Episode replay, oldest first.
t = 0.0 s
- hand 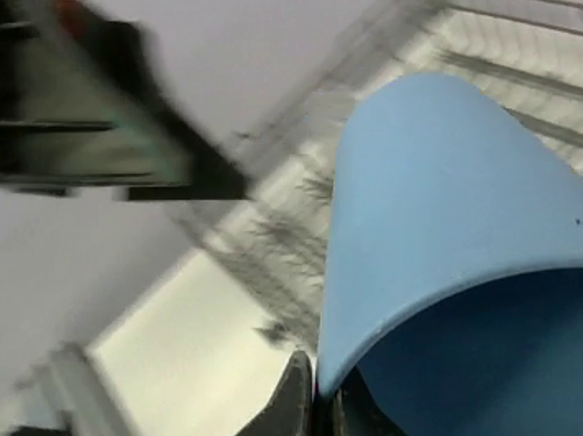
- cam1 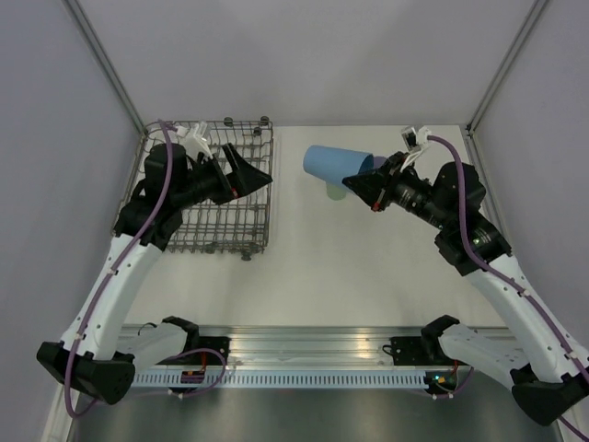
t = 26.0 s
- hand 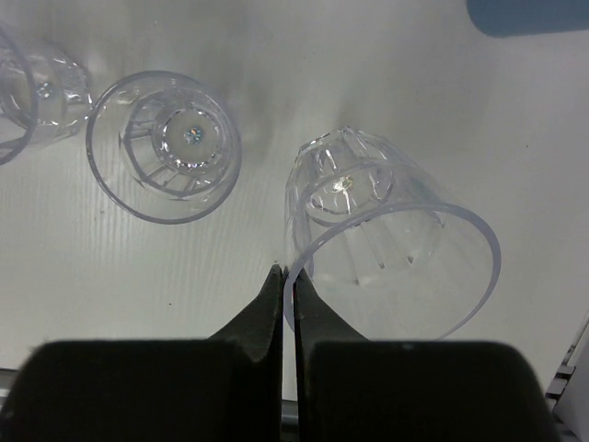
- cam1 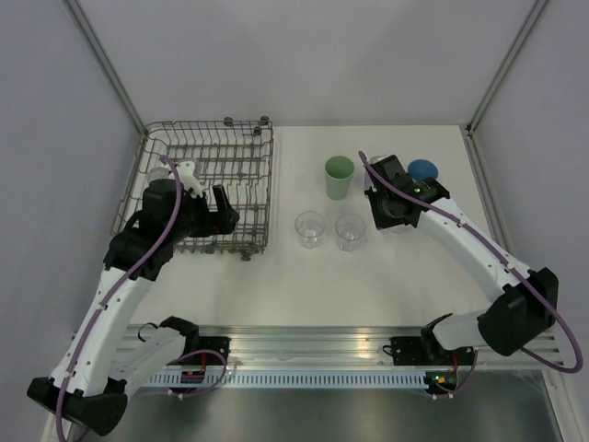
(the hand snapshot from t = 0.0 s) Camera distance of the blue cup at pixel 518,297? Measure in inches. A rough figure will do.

Depth: 7 inches.

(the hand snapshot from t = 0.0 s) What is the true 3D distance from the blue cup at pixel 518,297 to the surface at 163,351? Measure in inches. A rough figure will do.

roughly 25 inches

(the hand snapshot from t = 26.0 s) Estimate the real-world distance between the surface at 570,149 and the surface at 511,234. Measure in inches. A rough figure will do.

Approximately 3 inches.

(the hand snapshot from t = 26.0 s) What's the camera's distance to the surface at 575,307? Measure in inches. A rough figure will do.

Estimated at 15 inches.

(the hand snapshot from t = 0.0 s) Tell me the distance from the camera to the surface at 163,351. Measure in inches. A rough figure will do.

That's 30 inches.

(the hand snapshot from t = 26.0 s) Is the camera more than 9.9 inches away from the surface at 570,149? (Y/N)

Y

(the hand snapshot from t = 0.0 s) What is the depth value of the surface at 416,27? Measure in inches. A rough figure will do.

The camera is 37 inches from the surface at 416,27.

